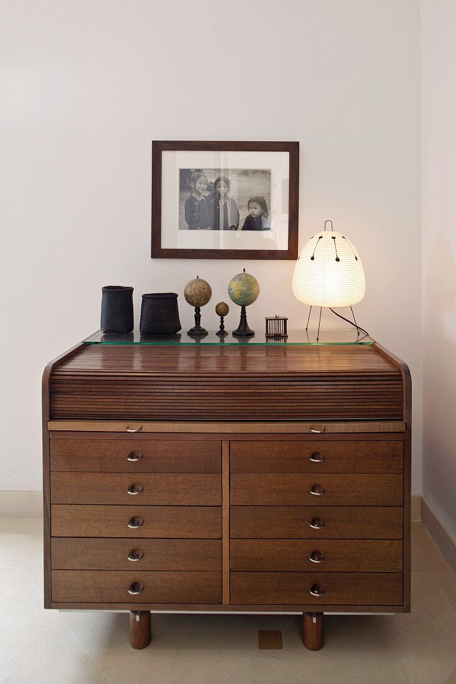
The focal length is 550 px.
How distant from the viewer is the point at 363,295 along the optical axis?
2.23 metres

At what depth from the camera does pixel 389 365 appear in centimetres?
168

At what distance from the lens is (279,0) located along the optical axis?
2.26 m

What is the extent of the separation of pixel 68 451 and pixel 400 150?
1.77m

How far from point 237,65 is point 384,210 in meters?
0.86

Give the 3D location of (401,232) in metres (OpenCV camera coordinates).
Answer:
(0.74, -0.46, 2.34)

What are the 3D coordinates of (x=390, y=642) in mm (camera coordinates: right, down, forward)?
(514, 949, 1745)

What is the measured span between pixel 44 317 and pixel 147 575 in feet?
4.11

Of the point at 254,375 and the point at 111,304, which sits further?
the point at 111,304

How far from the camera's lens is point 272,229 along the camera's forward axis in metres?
2.33

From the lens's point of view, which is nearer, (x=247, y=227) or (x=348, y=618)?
(x=348, y=618)

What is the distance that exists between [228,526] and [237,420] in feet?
1.06

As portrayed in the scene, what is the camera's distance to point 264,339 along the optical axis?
201 centimetres

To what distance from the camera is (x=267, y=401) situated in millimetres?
1632

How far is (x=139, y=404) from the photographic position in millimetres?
1644

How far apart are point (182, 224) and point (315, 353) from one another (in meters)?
0.87

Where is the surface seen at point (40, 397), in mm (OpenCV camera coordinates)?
(-843, 247, 2475)

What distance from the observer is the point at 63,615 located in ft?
6.26

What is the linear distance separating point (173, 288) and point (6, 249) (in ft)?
2.46

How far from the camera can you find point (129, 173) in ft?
7.67

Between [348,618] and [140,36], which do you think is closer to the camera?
[348,618]
